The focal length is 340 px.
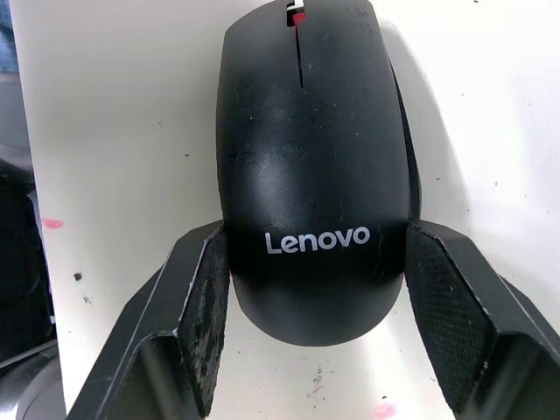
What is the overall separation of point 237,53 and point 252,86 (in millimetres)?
15

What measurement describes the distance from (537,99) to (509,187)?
0.04 m

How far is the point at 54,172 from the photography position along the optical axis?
14.2 centimetres

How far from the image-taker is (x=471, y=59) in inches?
5.23

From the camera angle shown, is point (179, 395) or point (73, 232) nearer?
point (179, 395)

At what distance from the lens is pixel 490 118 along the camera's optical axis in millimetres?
130

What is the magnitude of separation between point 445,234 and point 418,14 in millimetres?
102

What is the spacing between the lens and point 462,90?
13.2 centimetres

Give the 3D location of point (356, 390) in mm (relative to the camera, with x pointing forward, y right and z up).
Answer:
(132, 29, -71)

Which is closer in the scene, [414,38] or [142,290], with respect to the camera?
[142,290]

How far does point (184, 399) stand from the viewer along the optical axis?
2.41 inches

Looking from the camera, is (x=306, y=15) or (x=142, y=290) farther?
(x=306, y=15)

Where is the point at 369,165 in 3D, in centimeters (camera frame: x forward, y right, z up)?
(8.7, 2.3, 1.0)

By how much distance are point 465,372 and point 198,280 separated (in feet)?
0.17

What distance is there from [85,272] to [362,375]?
0.12 m

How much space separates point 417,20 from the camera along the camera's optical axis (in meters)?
0.14

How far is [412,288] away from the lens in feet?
0.29

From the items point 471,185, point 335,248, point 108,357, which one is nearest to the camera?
point 108,357

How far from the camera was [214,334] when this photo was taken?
2.88 inches

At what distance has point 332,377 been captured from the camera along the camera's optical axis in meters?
0.13

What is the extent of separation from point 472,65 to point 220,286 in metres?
0.13

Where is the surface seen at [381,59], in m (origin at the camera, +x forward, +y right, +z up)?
(0.101, 0.030, 0.043)

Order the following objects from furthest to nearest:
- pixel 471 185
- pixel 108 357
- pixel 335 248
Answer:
pixel 471 185, pixel 335 248, pixel 108 357
